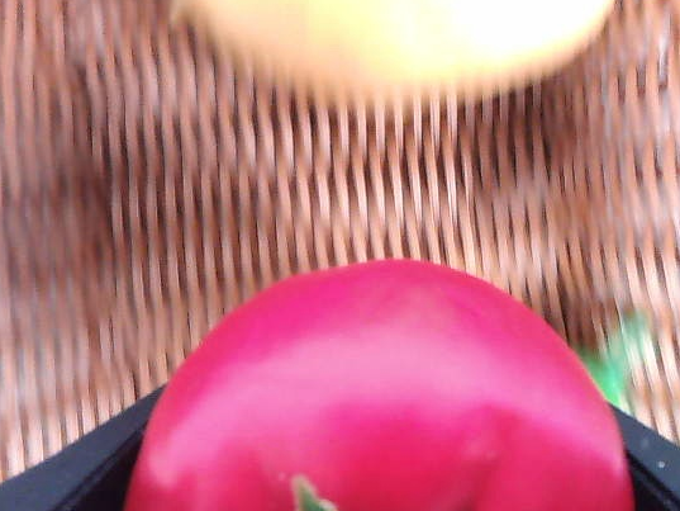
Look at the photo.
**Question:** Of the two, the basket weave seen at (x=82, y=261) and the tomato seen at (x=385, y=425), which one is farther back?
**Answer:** The basket weave.

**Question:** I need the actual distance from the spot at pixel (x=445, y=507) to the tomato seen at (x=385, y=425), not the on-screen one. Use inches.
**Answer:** Around 0.4 inches.

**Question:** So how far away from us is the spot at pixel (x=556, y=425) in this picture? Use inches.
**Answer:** Around 2.8 inches.

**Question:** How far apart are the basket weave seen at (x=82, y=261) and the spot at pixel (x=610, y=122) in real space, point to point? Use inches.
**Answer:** Around 5.7 inches.

